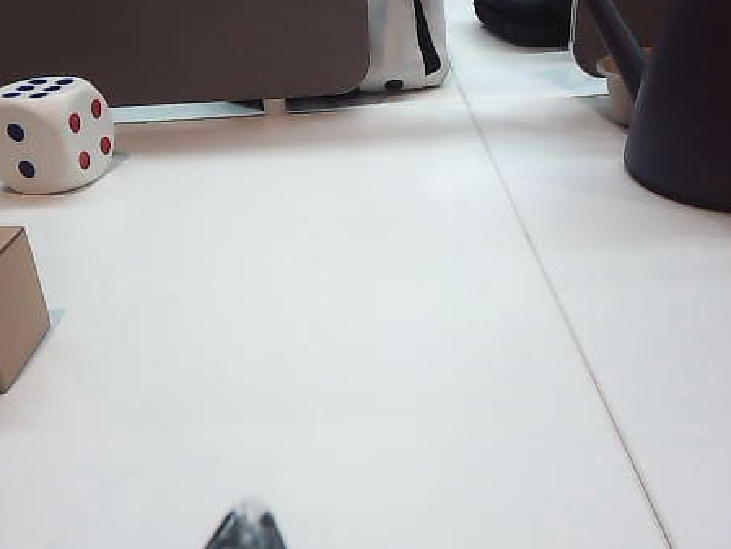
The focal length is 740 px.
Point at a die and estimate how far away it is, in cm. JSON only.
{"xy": [46, 134], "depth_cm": 59.9}
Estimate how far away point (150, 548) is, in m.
0.293
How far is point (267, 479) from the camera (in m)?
0.321
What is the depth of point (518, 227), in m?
0.516
